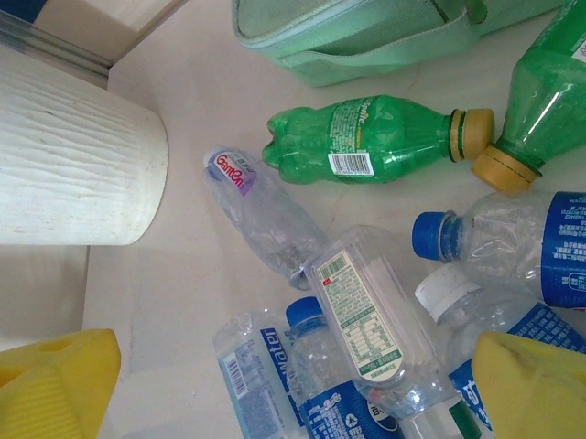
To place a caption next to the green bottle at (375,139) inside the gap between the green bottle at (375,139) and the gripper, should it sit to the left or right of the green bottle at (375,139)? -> left
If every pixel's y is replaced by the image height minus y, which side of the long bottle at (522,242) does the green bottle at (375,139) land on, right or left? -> left
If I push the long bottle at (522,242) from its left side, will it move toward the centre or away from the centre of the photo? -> away from the centre
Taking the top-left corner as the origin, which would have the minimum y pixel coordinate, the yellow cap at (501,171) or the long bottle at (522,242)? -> the yellow cap
